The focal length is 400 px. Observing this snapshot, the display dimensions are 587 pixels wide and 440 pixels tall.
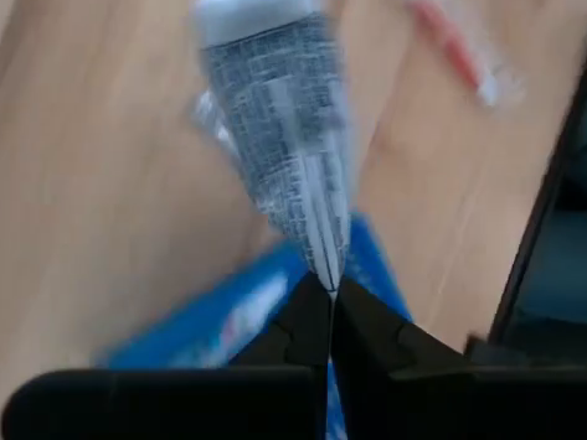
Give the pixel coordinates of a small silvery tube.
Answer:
[277,120]

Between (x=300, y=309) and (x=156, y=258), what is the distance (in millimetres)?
136

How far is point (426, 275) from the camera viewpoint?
0.27 meters

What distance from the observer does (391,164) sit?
0.24m

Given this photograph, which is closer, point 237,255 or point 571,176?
point 237,255

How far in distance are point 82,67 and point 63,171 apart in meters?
0.05

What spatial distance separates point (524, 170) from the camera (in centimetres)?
29.0

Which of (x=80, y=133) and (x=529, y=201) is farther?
(x=529, y=201)

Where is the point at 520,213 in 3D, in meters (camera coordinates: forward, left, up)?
(0.293, -0.166, 0.005)

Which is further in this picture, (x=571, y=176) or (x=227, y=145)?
(x=571, y=176)

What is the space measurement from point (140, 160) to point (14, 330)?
95 millimetres

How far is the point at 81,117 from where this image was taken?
0.588 ft

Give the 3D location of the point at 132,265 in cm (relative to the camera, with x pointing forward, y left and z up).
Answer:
(19.4, 7.8, -2.2)

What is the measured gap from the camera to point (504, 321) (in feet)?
0.98

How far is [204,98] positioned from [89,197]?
7.2 cm

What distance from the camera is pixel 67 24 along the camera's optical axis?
173 millimetres

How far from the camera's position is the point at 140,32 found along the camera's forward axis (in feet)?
0.61

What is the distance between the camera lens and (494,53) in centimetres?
26.7
